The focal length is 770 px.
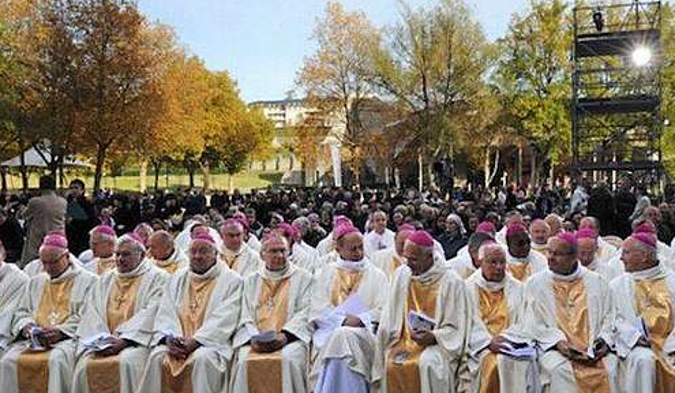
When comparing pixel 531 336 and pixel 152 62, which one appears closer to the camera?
pixel 531 336

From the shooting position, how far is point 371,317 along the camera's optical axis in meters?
5.93

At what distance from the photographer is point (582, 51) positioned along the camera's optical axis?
57.7 feet

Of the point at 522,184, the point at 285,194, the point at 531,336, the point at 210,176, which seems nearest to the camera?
the point at 531,336

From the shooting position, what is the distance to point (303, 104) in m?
35.6

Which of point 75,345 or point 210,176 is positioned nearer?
point 75,345

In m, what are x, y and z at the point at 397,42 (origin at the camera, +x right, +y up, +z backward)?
(2.62, 6.67, -33.32)

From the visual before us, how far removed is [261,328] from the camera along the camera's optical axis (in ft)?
19.2

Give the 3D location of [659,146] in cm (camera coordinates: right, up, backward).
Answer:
(757, 117, -1767)

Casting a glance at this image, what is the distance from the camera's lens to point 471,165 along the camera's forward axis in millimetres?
46722

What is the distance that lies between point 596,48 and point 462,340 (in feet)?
44.2

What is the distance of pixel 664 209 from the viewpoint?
455 inches

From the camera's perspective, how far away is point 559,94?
34.9 meters

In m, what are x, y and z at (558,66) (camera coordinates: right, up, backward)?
(10.18, 6.01, -34.93)

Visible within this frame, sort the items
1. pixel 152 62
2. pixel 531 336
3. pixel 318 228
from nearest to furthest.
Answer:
1. pixel 531 336
2. pixel 318 228
3. pixel 152 62

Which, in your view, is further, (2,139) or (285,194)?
(2,139)

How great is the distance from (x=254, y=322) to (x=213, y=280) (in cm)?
50

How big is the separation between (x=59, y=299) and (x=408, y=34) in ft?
93.5

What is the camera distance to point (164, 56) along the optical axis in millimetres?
26659

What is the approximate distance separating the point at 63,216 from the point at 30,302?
11.8ft

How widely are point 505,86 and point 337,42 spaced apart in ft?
26.3

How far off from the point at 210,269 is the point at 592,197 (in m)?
7.80

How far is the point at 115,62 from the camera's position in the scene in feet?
80.5
